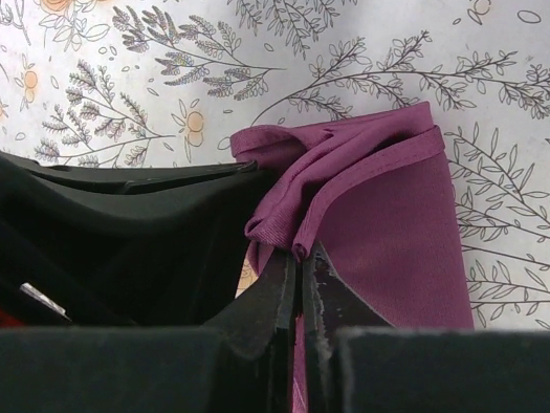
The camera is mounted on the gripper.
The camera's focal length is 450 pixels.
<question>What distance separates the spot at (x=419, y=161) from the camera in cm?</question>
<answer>Around 15.7cm.</answer>
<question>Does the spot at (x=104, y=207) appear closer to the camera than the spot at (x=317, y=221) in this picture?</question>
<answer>Yep.</answer>
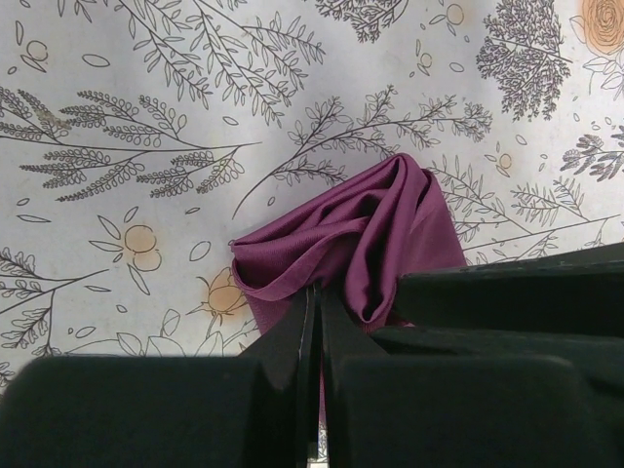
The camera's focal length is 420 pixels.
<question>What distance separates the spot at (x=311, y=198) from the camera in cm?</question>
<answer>Around 17.2cm.</answer>
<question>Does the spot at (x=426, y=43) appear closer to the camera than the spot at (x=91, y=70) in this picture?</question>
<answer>Nope.</answer>
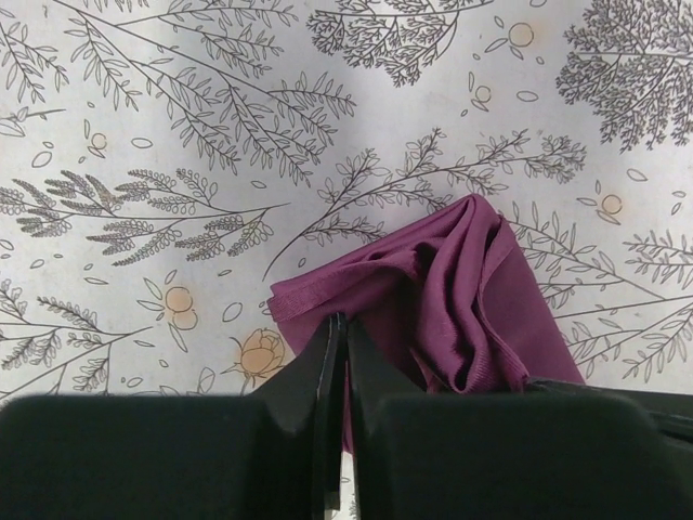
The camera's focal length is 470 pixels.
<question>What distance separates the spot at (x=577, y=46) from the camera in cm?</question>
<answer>Around 17.2cm.</answer>
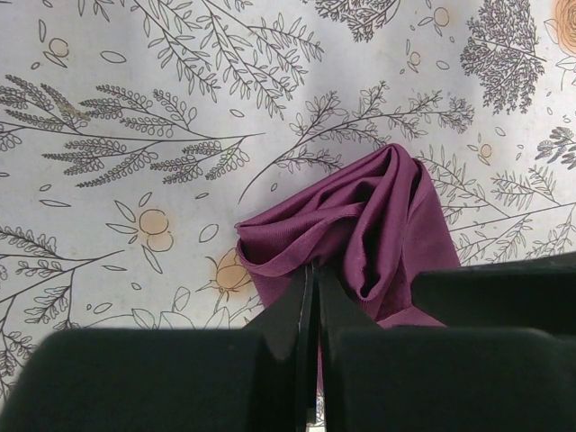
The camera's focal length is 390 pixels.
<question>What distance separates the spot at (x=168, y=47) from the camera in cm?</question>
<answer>Around 15.0cm.</answer>
